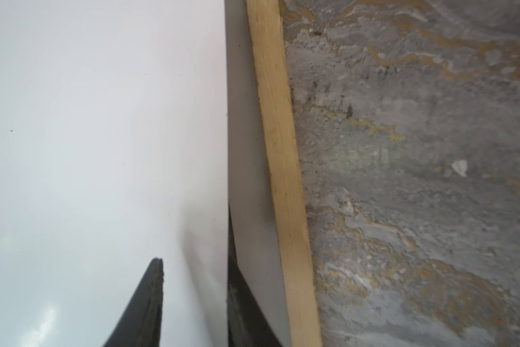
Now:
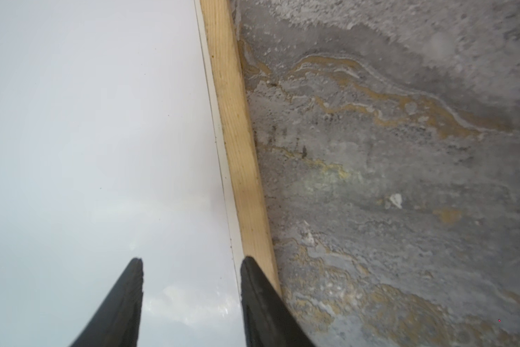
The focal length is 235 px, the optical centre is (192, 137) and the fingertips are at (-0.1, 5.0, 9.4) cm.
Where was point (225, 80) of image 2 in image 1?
[262, 25]
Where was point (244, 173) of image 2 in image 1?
[280, 133]
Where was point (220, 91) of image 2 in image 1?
[256, 38]
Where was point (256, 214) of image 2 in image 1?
[292, 178]
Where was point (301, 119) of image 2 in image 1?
[349, 73]
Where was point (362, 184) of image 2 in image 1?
[418, 149]
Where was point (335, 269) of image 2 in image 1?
[376, 241]
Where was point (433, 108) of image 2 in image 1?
out of view
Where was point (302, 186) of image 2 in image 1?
[344, 150]
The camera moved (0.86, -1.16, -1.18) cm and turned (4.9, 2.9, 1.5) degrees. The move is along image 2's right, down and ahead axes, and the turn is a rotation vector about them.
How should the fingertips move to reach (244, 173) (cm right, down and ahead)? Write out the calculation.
Same point in image 1: (280, 133)
Lens distortion: small
Corrected for the turn = (280, 133) rotated by (-4.9, -2.9, -1.5) degrees = (267, 151)
Parallax in x = 267 - 244 = 23 px
Pixels from centre = 267 - 192 = 75 px
Depth = (focal length · move right - pixels from centre · move ahead) / parallax = (235 · 0.86 - 75 · (-1.18)) / 23 = (202.1 - (-88.5)) / 23 = 290.6 / 23 = 12.6 cm
Right of the camera = (x - centre x) · depth / focal length = (244 - 192) · 12.6 / 235 = 2.8 cm
Down from the camera = (y - centre y) · depth / focal length = (173 - 137) · 12.6 / 235 = 1.9 cm
From the fingertips = (right, down, depth) - fingertips = (2.8, 1.9, 12.6) - (-0.1, 5.0, 9.4) = (2.9, -3.1, 3.2) cm
Between the fingers? no
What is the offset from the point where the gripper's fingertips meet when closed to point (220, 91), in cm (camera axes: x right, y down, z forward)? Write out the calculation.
Same point in image 1: (256, 38)
Lens distortion: small, but non-square pixels can throw off triangulation
Estimated depth ≈ 13.4 cm
Right of the camera = (x - centre x) · depth / focal length = (220 - 192) · 13.4 / 235 = 1.6 cm
Down from the camera = (y - centre y) · depth / focal length = (91 - 137) · 13.4 / 235 = -2.6 cm
From the fingertips = (right, down, depth) - fingertips = (1.6, -2.6, 13.4) - (-0.1, 5.0, 9.4) = (1.7, -7.6, 4.0) cm
Between the fingers? no
